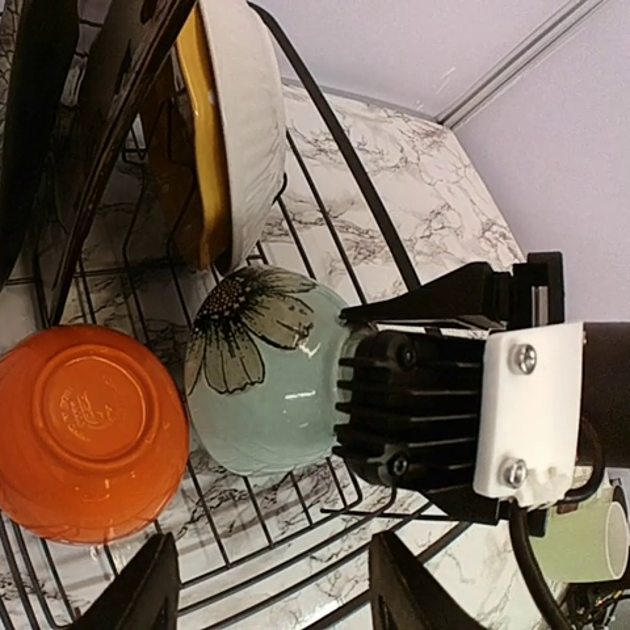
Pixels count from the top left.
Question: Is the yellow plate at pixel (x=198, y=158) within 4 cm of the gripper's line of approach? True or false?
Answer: false

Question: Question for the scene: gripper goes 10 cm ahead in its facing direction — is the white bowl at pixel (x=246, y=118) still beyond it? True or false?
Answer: true

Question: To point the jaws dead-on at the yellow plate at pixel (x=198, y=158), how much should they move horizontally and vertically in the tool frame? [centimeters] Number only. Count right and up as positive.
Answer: [-3.1, 7.9]

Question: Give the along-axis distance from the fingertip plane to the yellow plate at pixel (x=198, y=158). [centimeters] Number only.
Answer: 12.1

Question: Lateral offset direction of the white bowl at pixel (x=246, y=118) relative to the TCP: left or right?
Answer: left

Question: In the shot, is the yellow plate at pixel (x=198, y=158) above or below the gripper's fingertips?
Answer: above

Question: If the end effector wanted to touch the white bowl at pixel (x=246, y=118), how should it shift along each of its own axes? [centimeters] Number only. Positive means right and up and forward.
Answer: [-1.1, 9.5, 13.0]

